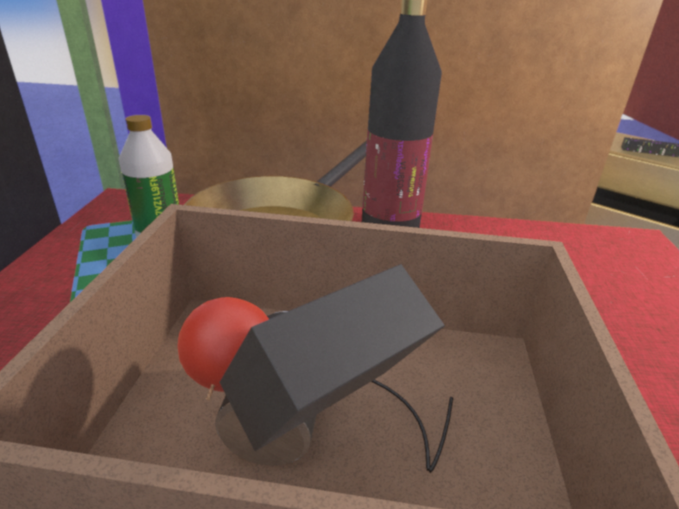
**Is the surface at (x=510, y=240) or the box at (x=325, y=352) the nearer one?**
box at (x=325, y=352)

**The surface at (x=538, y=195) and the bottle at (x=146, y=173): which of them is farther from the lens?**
surface at (x=538, y=195)

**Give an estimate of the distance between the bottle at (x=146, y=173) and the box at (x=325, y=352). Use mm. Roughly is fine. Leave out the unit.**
457

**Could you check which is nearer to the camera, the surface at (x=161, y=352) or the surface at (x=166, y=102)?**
surface at (x=161, y=352)

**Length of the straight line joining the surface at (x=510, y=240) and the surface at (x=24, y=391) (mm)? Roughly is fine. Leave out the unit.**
413

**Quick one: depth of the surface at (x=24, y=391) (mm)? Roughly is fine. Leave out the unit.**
302

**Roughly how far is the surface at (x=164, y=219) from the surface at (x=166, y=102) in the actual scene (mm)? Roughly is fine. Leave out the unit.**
630

